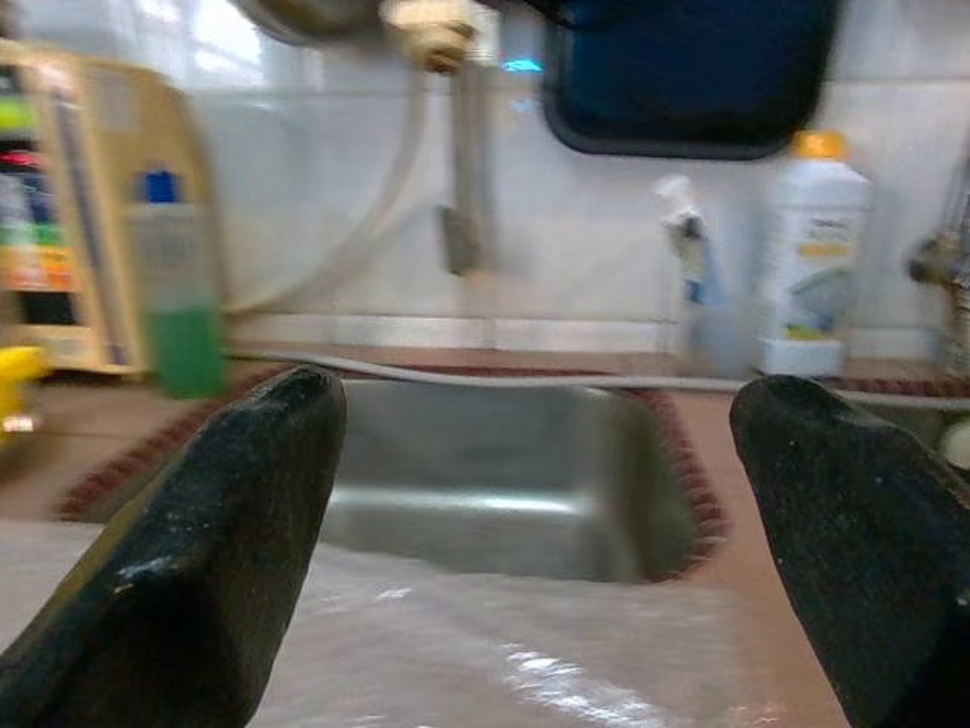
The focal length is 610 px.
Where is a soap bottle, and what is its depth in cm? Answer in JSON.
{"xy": [179, 299], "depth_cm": 51.7}
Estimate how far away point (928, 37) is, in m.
0.553
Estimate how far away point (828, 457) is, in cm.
7.5
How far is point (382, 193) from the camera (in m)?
0.650
